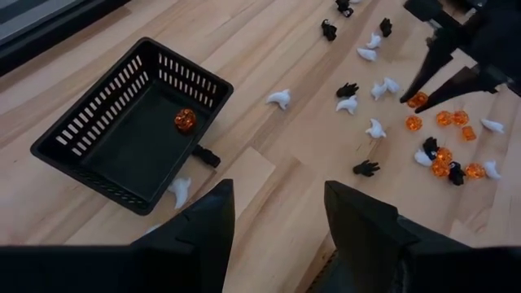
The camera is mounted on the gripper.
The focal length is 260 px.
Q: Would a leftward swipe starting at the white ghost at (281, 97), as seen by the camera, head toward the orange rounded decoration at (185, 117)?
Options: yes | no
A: yes
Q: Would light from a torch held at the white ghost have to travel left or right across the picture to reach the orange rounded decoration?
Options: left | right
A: left
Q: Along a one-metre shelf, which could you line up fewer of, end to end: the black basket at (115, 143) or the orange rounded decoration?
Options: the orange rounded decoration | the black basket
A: the black basket
